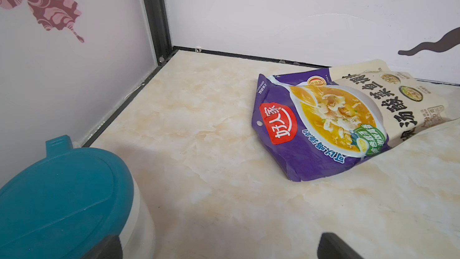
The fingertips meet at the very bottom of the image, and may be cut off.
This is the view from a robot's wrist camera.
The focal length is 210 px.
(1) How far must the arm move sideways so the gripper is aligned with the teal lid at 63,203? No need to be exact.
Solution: Probably 88mm to the left.
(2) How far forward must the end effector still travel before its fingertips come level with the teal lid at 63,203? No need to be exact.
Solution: Around 30mm to go.
